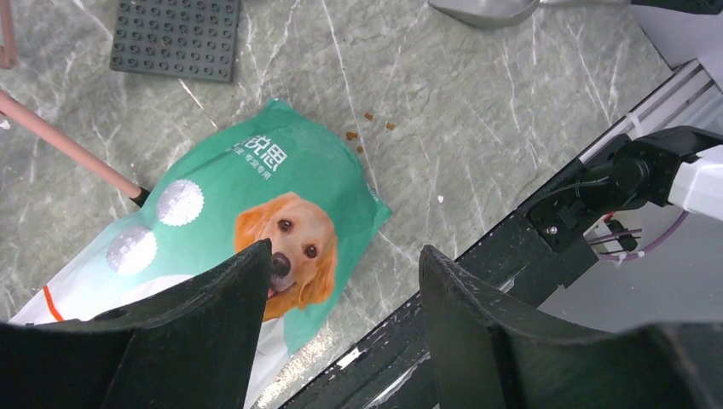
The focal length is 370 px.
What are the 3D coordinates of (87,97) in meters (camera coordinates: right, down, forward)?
(-0.311, -0.125, 0.414)

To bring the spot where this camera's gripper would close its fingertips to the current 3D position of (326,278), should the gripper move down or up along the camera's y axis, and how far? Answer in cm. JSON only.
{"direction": "down", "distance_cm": 5.1}

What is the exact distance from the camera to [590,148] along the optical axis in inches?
20.44

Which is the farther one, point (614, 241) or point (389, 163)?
point (614, 241)

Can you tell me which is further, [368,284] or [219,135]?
[368,284]

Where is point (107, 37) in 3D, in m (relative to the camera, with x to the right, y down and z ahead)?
(-0.295, -0.198, 0.424)

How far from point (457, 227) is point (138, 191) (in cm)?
37.2

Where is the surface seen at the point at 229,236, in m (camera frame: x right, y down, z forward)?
(-0.116, 0.026, 0.327)

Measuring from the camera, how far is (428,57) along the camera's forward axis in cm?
49.1

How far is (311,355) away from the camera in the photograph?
42.8cm

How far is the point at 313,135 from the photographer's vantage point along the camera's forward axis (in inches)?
13.89

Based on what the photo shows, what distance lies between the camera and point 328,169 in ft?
1.151

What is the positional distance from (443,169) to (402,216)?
0.273 ft

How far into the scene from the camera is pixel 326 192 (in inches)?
13.66

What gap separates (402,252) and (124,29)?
41.1 centimetres

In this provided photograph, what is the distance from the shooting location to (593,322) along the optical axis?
1.604 ft

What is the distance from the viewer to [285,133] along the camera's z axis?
0.351 metres

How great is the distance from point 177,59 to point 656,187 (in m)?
0.538

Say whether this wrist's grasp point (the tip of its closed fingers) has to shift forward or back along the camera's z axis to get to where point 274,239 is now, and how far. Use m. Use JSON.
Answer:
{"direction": "forward", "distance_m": 0.177}

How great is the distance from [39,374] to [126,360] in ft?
0.040

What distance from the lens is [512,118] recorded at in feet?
1.650

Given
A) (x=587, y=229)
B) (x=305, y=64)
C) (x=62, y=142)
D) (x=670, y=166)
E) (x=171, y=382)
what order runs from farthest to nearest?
(x=587, y=229), (x=305, y=64), (x=670, y=166), (x=62, y=142), (x=171, y=382)

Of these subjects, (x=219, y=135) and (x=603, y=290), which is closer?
(x=219, y=135)

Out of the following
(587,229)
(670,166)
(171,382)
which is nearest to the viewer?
(171,382)

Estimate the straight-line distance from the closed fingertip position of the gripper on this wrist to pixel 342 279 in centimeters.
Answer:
22.3

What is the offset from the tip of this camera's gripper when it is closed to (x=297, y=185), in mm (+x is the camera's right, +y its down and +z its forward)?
(-53, -38, 193)

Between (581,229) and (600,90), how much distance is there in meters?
0.212
